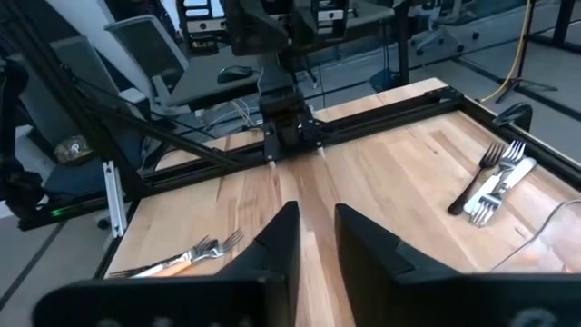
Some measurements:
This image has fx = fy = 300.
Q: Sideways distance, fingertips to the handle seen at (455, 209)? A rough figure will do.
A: I'd say 22 centimetres right.
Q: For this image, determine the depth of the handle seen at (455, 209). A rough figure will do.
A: I'd say 42 centimetres.
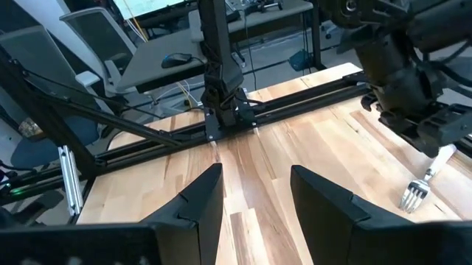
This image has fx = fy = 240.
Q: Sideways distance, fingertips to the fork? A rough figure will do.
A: I'd say 25 centimetres right.
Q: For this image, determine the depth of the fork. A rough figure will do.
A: I'd say 35 centimetres.
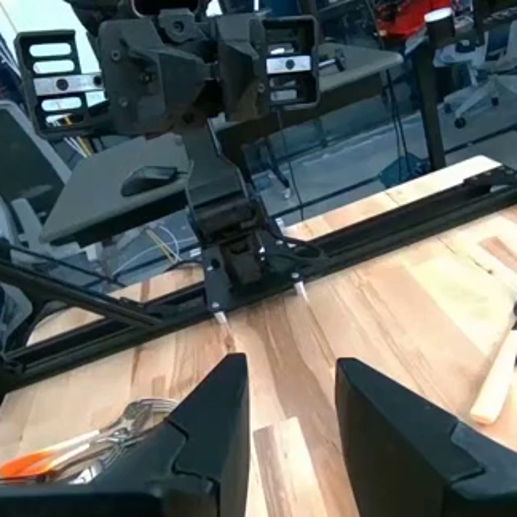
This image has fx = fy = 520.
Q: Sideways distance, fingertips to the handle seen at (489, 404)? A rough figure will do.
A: I'd say 18 centimetres right.
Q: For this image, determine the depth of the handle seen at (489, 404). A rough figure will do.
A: I'd say 41 centimetres.
